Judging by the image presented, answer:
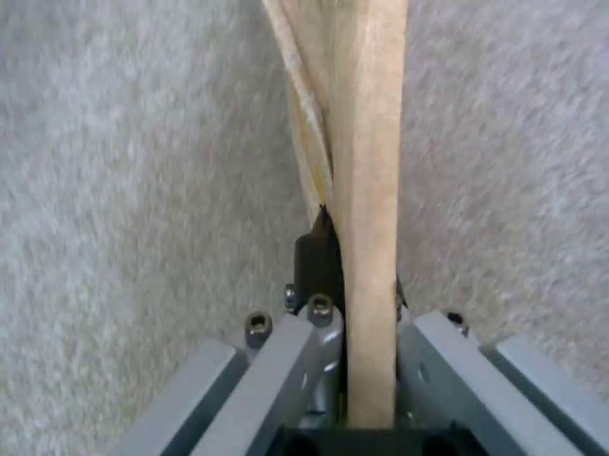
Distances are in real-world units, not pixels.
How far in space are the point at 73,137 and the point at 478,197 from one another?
22.0cm

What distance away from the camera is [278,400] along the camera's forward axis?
0.067 meters

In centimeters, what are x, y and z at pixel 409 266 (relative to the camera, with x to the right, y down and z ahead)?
(5.3, 1.4, 15.7)

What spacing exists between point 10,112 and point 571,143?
0.304 metres

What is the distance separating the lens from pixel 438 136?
0.162 m

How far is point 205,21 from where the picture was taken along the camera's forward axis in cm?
17.3

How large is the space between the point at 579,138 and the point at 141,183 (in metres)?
0.231

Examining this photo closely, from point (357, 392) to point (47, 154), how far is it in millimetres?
190

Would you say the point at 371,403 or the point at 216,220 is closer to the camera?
the point at 371,403

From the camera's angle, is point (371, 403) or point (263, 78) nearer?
point (371, 403)

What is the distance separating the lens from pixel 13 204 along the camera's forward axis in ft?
0.555

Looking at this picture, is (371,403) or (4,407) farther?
(4,407)

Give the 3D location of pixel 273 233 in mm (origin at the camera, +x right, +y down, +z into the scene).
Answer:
(-17, 2, 161)

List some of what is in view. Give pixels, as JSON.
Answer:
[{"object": "tan paper", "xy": [365, 158]}]

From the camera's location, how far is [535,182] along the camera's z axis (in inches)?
6.20

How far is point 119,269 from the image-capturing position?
164 millimetres

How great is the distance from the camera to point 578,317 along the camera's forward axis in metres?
0.151

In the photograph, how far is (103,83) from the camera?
0.172 m
